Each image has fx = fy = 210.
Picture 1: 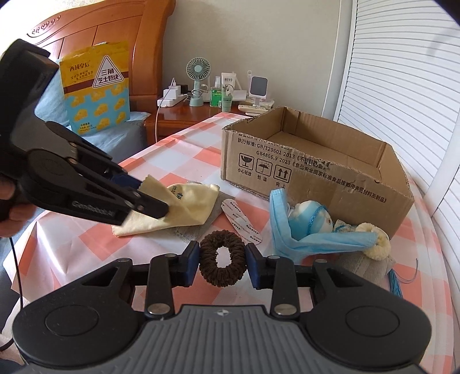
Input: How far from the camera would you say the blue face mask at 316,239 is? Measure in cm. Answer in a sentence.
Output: The blue face mask at 316,239 has a depth from the camera of 15.6 cm.
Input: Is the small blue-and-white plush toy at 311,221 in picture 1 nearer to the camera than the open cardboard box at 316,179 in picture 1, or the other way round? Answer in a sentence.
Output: Of the two, the open cardboard box at 316,179 in picture 1 and the small blue-and-white plush toy at 311,221 in picture 1, the one nearest the camera is the small blue-and-white plush toy.
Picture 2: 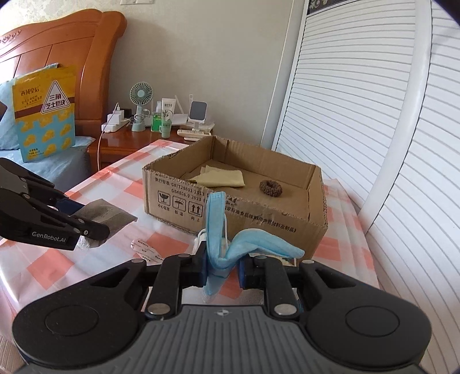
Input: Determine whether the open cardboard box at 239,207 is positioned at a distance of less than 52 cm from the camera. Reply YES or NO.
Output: YES
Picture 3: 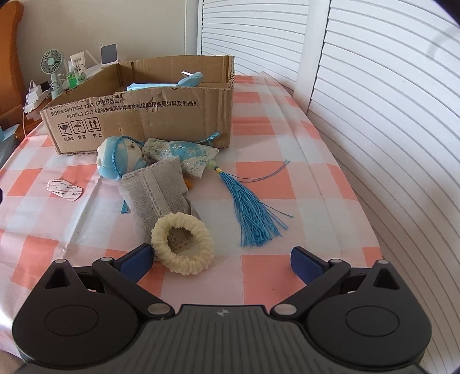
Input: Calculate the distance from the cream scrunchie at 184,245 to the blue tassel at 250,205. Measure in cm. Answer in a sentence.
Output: The Euclidean distance from the cream scrunchie at 184,245 to the blue tassel at 250,205 measures 6.8 cm.
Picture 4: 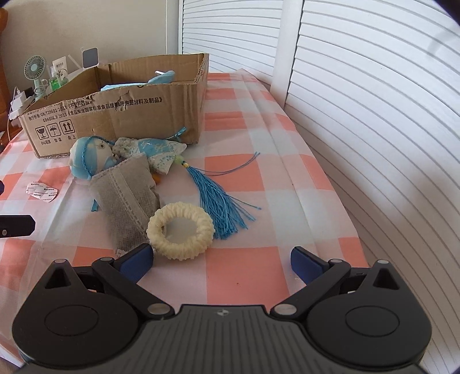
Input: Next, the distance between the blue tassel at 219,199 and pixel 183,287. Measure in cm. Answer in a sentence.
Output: The vector from the blue tassel at 219,199 to pixel 183,287 has a length of 8.1 cm.
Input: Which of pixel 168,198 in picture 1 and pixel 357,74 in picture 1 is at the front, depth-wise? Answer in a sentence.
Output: Checking pixel 168,198 in picture 1 against pixel 357,74 in picture 1, the one with less depth is pixel 168,198 in picture 1.
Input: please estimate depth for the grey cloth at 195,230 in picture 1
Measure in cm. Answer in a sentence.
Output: Measured from the camera, the grey cloth at 195,230 in picture 1 is 22.8 cm away.
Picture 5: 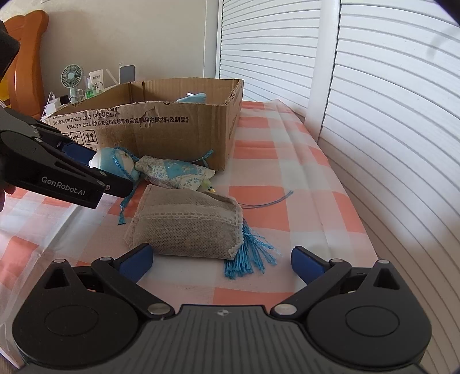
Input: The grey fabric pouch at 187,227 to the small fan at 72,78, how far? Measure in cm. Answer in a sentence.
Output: From the grey fabric pouch at 187,227 to the small fan at 72,78 it is 89.6 cm.
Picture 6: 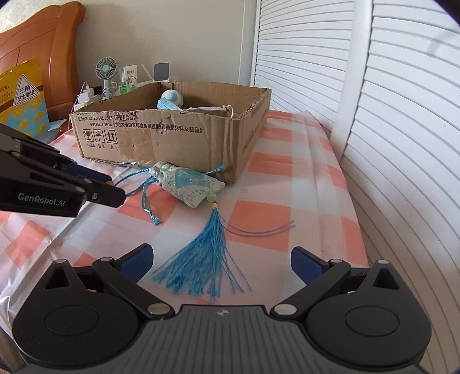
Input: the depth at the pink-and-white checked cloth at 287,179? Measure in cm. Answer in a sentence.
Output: The distance from the camera to the pink-and-white checked cloth at 287,179 is 24.8 cm.
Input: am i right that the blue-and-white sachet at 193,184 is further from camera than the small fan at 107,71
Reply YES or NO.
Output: NO
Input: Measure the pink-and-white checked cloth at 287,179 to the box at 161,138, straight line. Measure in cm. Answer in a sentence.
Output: The distance from the pink-and-white checked cloth at 287,179 to the box at 161,138 is 15.3 cm.
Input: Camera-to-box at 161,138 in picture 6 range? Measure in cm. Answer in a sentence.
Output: In camera coordinates, the box at 161,138 in picture 6 has a depth of 22.0 cm.
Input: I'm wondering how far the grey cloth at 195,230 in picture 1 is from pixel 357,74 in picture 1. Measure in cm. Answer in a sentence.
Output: Measured point to point, pixel 357,74 in picture 1 and the grey cloth at 195,230 in picture 1 are 93.9 cm apart.
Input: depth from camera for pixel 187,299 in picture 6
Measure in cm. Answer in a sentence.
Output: Measured from the camera, pixel 187,299 in picture 6 is 13.3 cm away.
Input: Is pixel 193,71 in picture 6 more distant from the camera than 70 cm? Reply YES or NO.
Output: YES
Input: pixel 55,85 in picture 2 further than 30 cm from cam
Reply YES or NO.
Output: YES
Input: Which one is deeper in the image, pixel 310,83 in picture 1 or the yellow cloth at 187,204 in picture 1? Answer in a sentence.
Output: Of the pair the yellow cloth at 187,204 in picture 1 and pixel 310,83 in picture 1, the one farther out is pixel 310,83 in picture 1.
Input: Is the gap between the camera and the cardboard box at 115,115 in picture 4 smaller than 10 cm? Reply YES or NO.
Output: NO
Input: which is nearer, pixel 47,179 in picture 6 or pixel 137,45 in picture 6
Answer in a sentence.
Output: Of pixel 47,179 in picture 6 and pixel 137,45 in picture 6, nearest the camera position is pixel 47,179 in picture 6.
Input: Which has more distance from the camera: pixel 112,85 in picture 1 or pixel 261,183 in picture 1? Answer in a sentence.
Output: Measured from the camera, the farther of pixel 261,183 in picture 1 and pixel 112,85 in picture 1 is pixel 112,85 in picture 1.
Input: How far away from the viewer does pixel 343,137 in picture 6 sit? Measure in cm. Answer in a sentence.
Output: The distance between the lens and pixel 343,137 in picture 6 is 34.4 cm.
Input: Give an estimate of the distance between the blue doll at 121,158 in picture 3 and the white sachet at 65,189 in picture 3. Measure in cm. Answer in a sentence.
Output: Measured in 3D, the distance from the blue doll at 121,158 in picture 3 to the white sachet at 65,189 in picture 3 is 9.1 cm.
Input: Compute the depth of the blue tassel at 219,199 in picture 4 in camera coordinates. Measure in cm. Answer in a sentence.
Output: The scene depth at the blue tassel at 219,199 in picture 4 is 18.3 cm.
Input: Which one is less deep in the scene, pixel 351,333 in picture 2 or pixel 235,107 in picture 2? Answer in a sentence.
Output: Of the two, pixel 351,333 in picture 2 and pixel 235,107 in picture 2, the one nearest the camera is pixel 351,333 in picture 2.
